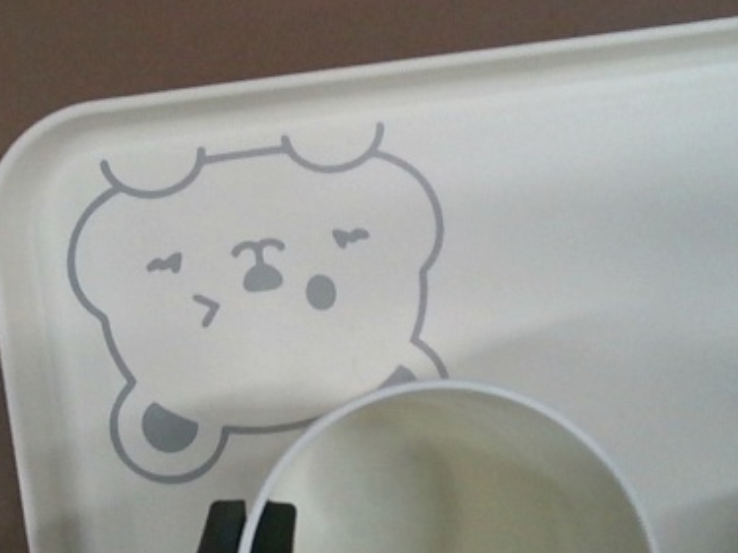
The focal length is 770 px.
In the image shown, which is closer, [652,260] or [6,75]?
[6,75]

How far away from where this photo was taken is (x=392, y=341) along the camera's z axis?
8.44 inches

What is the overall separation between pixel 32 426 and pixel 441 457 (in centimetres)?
11.1

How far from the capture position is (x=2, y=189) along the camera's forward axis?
19.1 centimetres

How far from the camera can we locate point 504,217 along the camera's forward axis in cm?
21.9

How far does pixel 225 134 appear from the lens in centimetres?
20.9

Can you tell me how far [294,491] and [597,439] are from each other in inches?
3.42

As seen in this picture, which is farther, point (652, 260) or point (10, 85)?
point (652, 260)

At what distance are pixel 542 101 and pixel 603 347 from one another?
2.82 inches

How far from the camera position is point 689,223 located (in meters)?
0.227

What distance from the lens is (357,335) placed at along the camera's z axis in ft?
0.699

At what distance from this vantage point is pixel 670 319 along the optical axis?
225 millimetres

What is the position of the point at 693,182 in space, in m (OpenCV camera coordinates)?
(0.092, -0.027, 0.227)

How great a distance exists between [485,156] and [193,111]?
82 mm

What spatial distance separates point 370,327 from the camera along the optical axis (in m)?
0.214

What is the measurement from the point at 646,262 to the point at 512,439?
7.2 cm

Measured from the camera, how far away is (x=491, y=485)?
20.3 cm

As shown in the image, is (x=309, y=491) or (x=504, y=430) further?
(x=309, y=491)

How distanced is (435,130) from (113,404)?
117mm

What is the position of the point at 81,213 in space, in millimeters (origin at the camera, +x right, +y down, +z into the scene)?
(-79, -17, 203)

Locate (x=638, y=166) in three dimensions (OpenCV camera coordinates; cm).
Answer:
(7.6, -3.1, 22.5)
